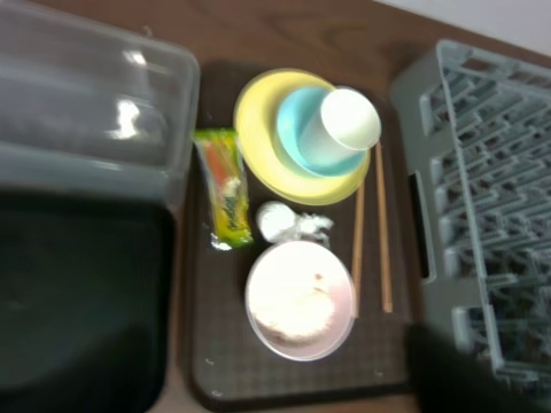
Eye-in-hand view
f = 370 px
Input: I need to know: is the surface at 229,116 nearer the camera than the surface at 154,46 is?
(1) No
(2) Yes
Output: (1) No
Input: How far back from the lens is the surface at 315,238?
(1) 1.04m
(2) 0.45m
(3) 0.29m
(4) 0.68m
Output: (2) 0.45m
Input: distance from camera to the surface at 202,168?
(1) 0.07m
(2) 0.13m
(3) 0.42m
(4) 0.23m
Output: (3) 0.42m
